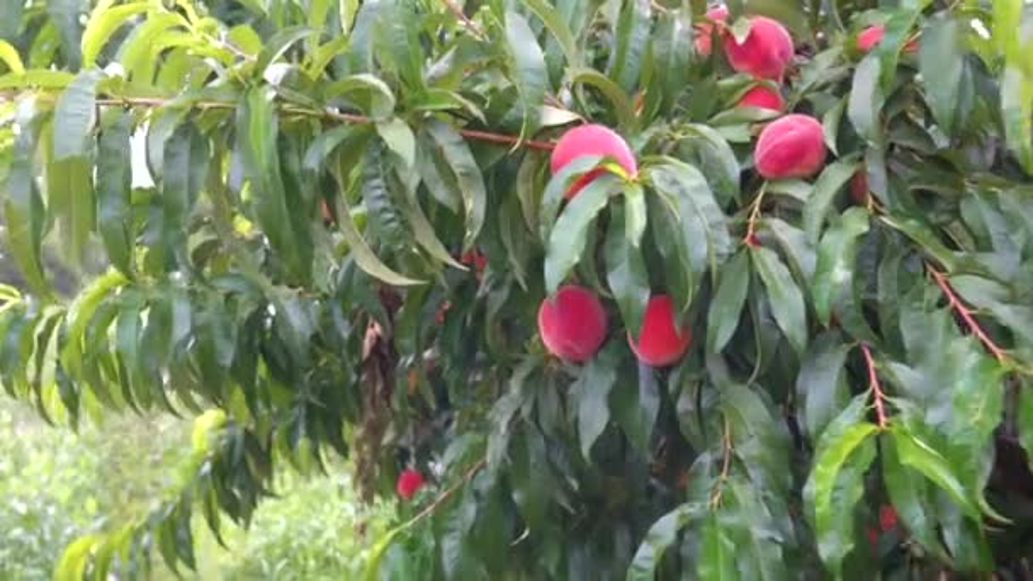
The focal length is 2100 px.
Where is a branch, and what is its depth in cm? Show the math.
Pixel: (967, 315)
Opposite edges: (926, 265), (1003, 362)
Size in pixels = √((1003 − 926)² + (362 − 265)²) = 124 px
Actual size ≈ 9.8 cm
Depth = focal length × actual size ÷ size in pixels = 2100 × 9.8 ÷ 124 = 166.0 cm
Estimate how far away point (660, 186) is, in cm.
168.0
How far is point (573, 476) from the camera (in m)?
2.012
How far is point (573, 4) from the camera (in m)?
1.893
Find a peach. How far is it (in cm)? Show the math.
Pixel: (590, 148)
Opposite edges: (549, 160), (629, 148)
Size in pixels = √((629 − 549)² + (160 − 148)²) = 81 px
Actual size ≈ 6.8 cm
Depth = focal length × actual size ÷ size in pixels = 2100 × 6.8 ÷ 81 = 176.3 cm
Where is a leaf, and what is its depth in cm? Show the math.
Pixel: (116, 189)
Opposite edges: (114, 112), (123, 272)
Size in pixels = √((123 − 114)² + (272 − 112)²) = 160 px
Actual size ≈ 12.9 cm
Depth = focal length × actual size ÷ size in pixels = 2100 × 12.9 ÷ 160 = 169.3 cm
